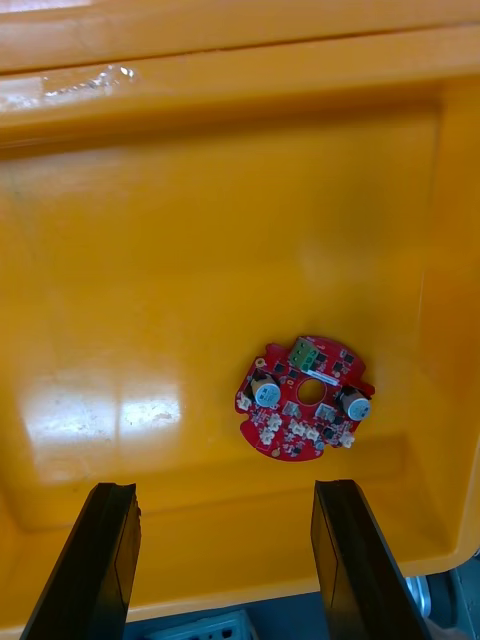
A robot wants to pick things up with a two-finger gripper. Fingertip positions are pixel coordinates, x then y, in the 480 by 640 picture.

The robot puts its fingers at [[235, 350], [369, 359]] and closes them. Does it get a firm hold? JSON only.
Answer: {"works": true}

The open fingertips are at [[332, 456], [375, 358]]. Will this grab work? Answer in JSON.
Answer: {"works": true}

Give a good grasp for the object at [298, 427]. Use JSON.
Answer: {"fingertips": [[225, 428], [311, 330]]}

